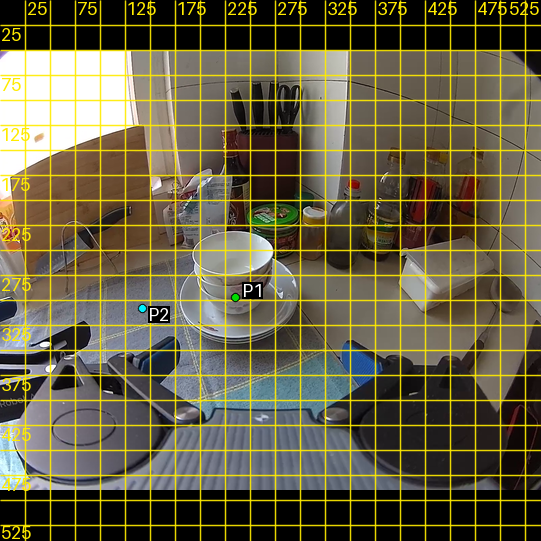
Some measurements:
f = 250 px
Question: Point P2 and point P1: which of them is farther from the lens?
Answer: Between point P2 and point P1, the one lying at greater depth is point P2.

